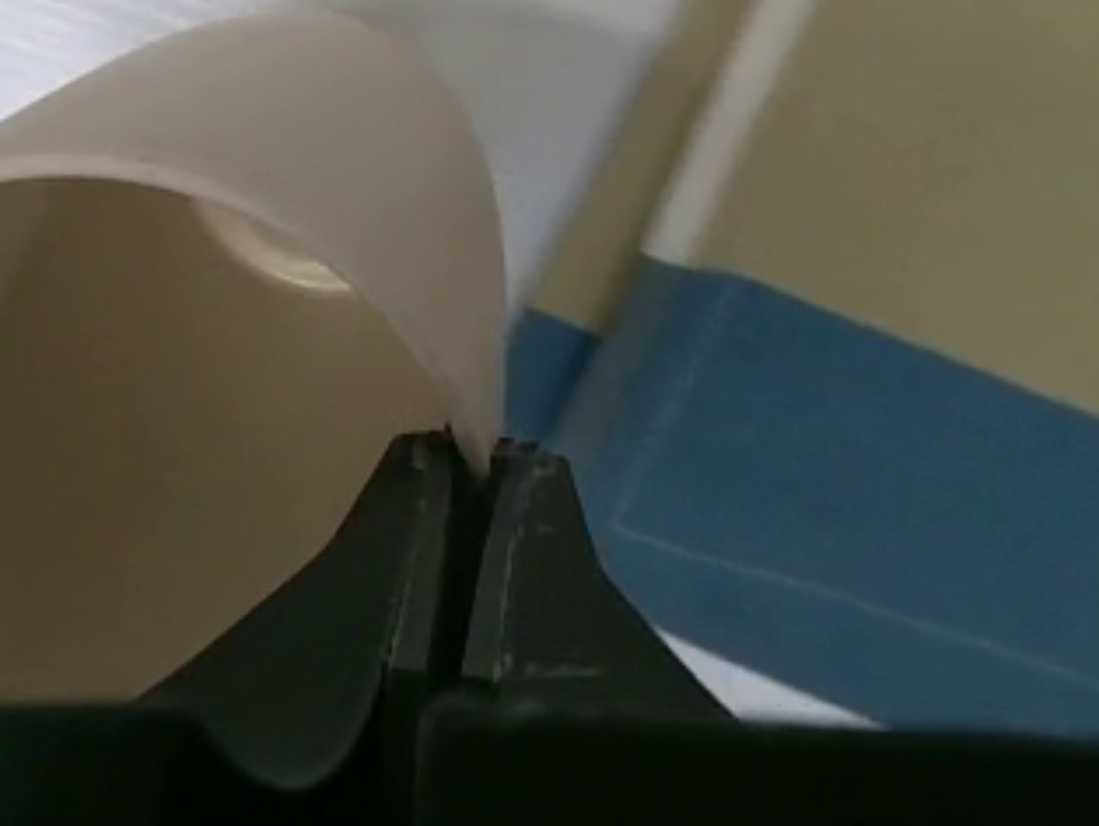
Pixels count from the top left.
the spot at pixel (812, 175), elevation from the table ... 0 millimeters
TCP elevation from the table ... 125 millimeters
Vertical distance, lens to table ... 255 millimeters
